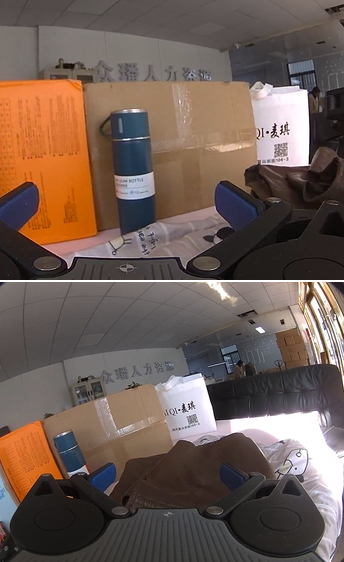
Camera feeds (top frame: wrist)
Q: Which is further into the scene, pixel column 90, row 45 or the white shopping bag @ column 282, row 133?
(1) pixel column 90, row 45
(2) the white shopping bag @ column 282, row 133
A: 1
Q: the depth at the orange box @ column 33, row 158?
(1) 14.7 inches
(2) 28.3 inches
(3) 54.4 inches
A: 1
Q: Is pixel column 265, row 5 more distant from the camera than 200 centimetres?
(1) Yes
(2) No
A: 1
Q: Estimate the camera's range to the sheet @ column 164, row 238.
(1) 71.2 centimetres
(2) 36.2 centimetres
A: 2
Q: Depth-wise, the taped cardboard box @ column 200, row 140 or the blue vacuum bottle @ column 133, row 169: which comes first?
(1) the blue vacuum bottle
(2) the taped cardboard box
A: 1
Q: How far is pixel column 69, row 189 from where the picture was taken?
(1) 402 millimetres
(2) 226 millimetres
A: 1
